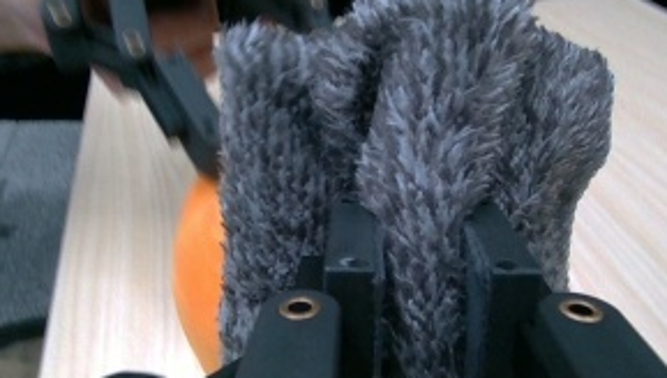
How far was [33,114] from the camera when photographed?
1.277 m

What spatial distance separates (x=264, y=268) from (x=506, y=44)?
2.29 inches

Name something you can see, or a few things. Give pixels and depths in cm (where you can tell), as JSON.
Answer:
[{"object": "cloth", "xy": [425, 146], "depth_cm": 8.3}, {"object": "orange ball", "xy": [195, 266]}]

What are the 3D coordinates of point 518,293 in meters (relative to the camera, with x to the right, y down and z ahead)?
(0.027, 0.015, 0.072)

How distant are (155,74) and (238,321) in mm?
92

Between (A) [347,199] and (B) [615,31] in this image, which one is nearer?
(A) [347,199]

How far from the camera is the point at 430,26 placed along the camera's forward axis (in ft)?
0.264

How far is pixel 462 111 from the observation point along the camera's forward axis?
0.082 metres

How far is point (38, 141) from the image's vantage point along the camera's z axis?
154.9 centimetres

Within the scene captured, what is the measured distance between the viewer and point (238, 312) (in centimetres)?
9.8

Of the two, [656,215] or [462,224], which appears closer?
[462,224]

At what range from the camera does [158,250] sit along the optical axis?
287mm

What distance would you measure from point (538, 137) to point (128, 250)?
253mm

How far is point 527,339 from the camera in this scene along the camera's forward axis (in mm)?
71

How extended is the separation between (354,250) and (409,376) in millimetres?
25

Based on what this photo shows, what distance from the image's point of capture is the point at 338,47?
8.5 cm

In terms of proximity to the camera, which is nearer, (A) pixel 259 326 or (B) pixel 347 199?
(A) pixel 259 326

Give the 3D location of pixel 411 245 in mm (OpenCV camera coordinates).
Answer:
(13, 9, 83)
